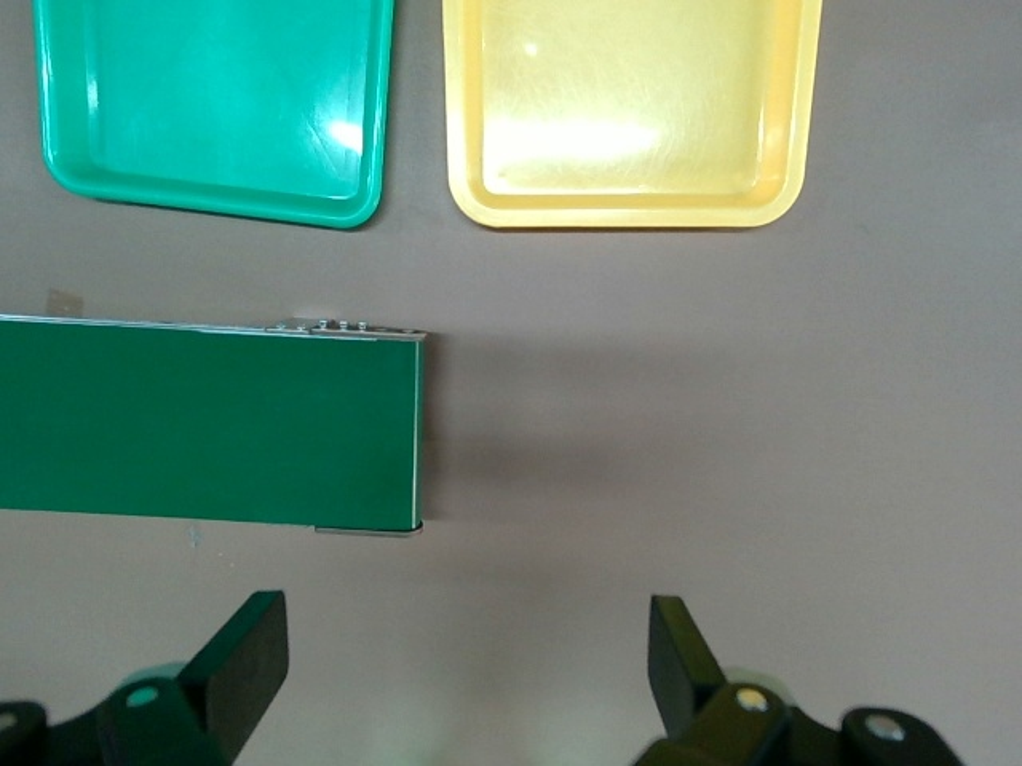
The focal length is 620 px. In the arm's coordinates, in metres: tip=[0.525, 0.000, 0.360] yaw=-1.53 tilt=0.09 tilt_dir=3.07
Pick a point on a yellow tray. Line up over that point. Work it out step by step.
Yellow tray: at (601, 112)
Going straight down, the gripper lands at: (502, 367)
Offset right in the image: about 0.079 m
Offset up in the image: about 0.199 m
Image right, in the arm's axes = (cos(yaw), sin(yaw)) = (cos(-1.53), sin(-1.53)) = (0.041, -0.999)
Image up, in the arm's axes = (-sin(yaw), cos(yaw)) = (0.999, 0.041)
Move = offset right * image right + offset up * image up = 0.079 * (0.041, -0.999) + 0.199 * (0.999, 0.041) = (0.202, -0.071) m
Target = tip + move = (0.525, 0.000) + (0.202, -0.071) = (0.727, -0.071) m
Distance to move = sqrt(0.202^2 + (-0.071)^2) = 0.214 m
Lined up before moving (within 0.02 m)? 0.214 >= 0.02, so no
